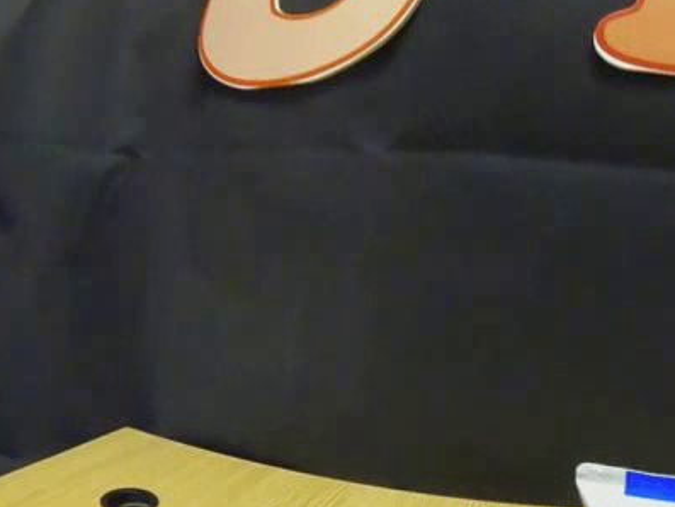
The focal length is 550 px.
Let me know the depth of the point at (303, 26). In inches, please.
About 19.1in from the camera.
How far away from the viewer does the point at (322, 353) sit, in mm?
Maybe 496mm.
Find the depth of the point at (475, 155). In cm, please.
I'd estimate 41.2cm.
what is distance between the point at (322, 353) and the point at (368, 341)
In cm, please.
They're about 5.1cm apart.
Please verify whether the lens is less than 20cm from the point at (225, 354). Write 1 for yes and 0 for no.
0
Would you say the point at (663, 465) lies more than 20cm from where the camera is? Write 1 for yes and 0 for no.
1
